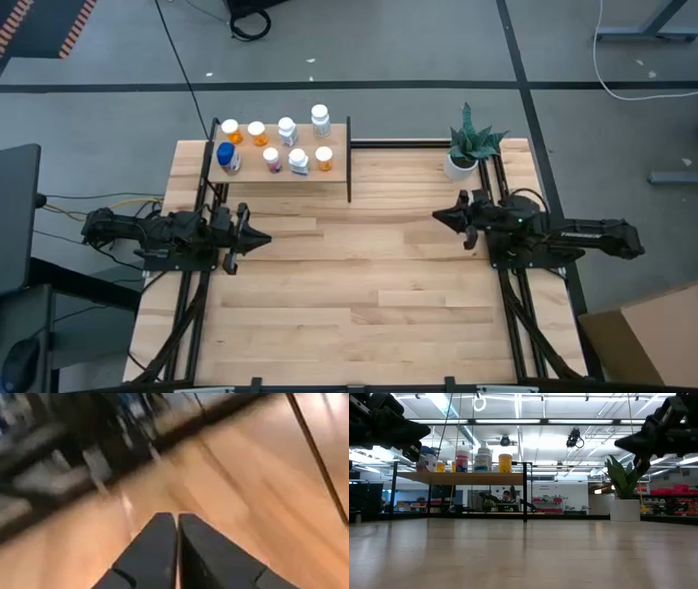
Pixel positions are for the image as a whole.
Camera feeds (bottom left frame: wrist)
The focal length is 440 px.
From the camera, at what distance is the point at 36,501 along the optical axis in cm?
74.3

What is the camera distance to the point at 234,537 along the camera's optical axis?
45.9 centimetres

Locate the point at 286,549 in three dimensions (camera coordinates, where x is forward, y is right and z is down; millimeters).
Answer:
(405, 99, 51)

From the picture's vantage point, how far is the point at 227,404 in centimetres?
78.6

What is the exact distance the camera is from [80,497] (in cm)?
76.2

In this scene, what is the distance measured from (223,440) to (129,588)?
64.2 cm

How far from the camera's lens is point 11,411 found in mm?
562

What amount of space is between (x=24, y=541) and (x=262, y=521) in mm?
440

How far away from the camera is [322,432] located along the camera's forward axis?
0.560m

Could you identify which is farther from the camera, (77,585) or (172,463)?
(172,463)

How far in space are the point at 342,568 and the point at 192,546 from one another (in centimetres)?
30.1

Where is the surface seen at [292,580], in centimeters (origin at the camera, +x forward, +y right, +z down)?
(36.9, 9.4, 7.1)

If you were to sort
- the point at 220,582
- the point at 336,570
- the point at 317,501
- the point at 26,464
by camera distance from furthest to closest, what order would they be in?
the point at 26,464, the point at 317,501, the point at 336,570, the point at 220,582

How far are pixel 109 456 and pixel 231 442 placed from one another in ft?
0.691

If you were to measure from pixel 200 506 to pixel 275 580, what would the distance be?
47.3 centimetres

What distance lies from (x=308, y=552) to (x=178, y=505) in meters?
0.221

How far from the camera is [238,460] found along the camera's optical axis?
23.94 inches

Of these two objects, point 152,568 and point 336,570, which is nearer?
point 152,568

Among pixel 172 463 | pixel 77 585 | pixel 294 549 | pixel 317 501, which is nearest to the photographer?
pixel 294 549

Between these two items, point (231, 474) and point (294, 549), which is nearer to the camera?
point (294, 549)

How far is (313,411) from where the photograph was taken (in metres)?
0.626

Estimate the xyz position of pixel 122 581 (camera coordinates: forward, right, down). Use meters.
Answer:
(0.071, -0.008, 0.014)

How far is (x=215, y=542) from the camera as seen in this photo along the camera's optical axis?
0.089m
